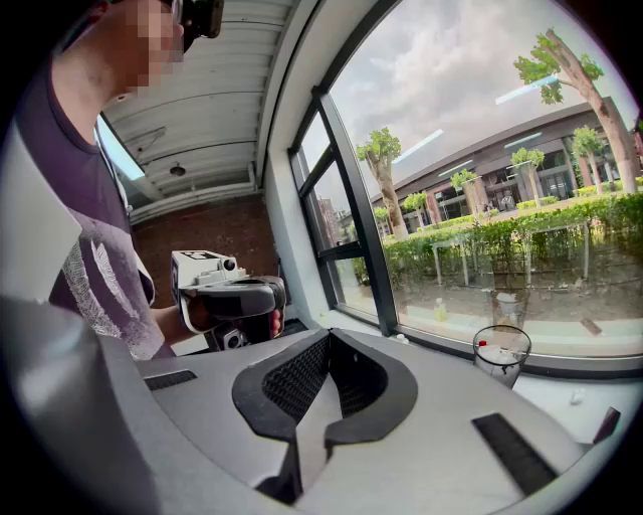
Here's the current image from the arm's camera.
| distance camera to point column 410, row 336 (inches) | 30.1 |
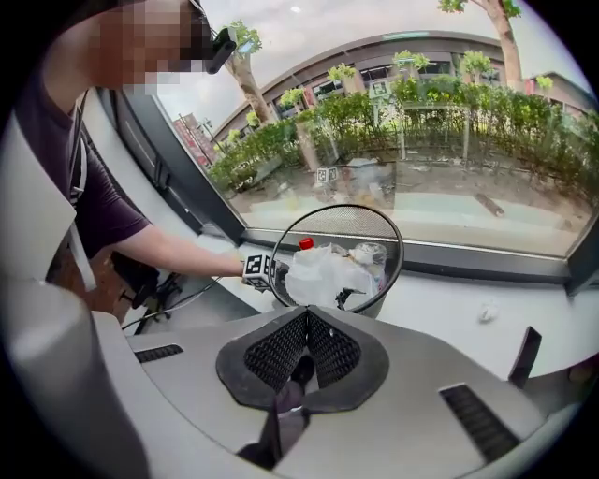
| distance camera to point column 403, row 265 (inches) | 13.6 |
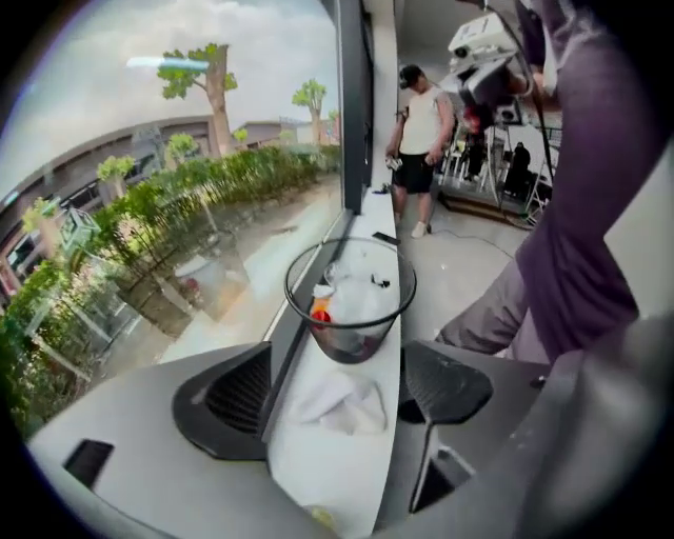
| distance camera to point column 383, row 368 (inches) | 13.4 |
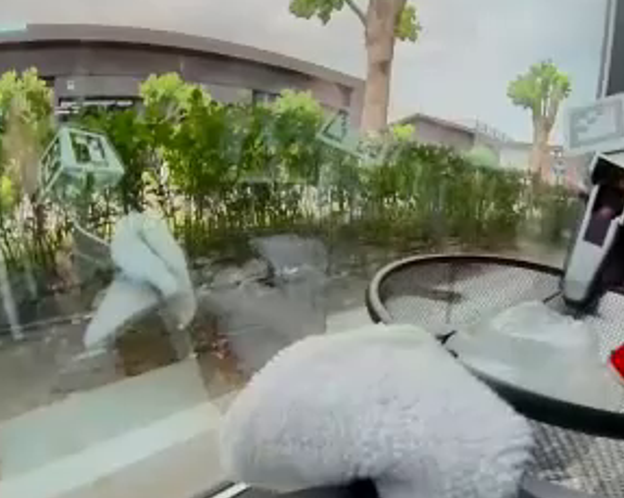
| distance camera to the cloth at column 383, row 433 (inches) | 2.9 |
